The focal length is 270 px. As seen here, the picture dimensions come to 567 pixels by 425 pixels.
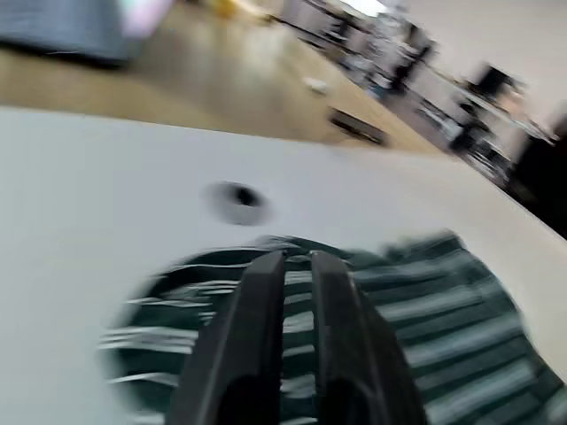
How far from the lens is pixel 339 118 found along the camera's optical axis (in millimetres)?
524

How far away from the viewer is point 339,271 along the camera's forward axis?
76 mm

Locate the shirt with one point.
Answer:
(425, 293)

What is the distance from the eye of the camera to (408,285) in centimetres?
24.3

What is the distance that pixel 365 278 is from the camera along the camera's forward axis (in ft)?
0.735

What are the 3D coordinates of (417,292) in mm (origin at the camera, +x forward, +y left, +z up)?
(241, -115, -56)

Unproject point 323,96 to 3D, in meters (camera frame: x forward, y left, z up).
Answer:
(0.584, -0.075, 0.290)

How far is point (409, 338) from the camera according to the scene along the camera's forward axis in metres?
0.202

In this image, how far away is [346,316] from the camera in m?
0.062

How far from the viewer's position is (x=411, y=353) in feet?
0.632

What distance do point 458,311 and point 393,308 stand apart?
0.248 feet

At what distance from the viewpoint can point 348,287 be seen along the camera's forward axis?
0.070 metres
